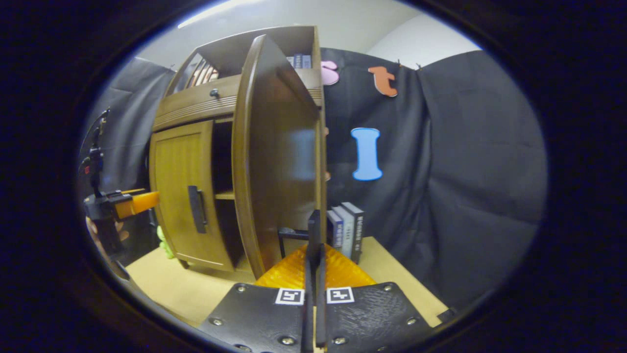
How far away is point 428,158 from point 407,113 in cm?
38.0

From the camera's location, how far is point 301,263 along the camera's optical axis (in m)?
0.10

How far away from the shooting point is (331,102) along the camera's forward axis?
2.725 feet

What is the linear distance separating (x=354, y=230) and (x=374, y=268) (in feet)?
0.75

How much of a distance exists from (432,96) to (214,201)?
1.51 metres

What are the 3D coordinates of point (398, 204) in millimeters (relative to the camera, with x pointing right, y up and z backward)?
(549, -176, -907)

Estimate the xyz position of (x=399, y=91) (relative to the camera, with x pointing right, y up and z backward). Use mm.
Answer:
(620, 729, -842)

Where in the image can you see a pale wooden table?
(196, 289)

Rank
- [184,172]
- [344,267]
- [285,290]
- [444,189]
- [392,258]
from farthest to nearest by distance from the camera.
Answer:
[444,189], [392,258], [184,172], [344,267], [285,290]

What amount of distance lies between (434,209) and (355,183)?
650 millimetres

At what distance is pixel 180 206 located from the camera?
0.37 metres

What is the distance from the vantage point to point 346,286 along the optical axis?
2.86 inches

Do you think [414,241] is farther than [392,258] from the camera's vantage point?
Yes

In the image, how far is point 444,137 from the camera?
77.2cm

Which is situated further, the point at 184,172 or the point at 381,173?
the point at 381,173

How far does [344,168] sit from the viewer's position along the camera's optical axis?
0.88 meters

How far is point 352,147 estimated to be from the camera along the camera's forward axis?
87.1 cm

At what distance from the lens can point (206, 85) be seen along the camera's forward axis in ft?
1.09
